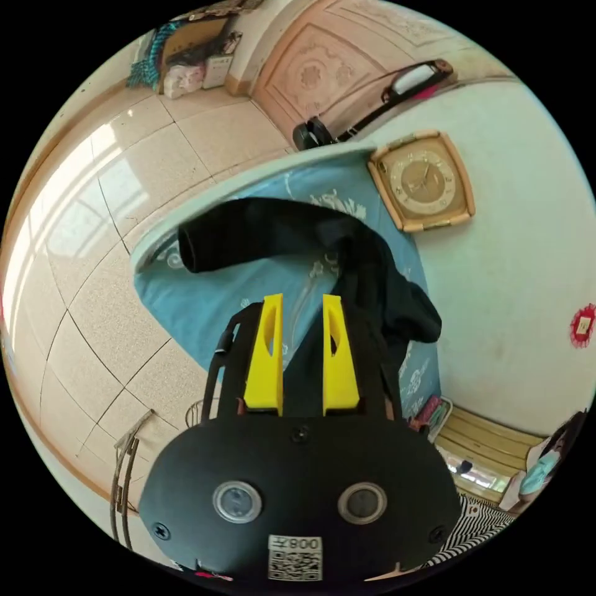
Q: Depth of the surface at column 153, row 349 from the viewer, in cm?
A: 69 cm
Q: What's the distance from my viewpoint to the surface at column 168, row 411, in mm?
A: 739 mm
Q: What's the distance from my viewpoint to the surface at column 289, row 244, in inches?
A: 14 in
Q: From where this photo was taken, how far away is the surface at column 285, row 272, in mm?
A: 395 mm
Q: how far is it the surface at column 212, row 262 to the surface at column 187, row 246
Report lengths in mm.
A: 58 mm
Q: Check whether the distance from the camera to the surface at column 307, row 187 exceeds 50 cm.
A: no
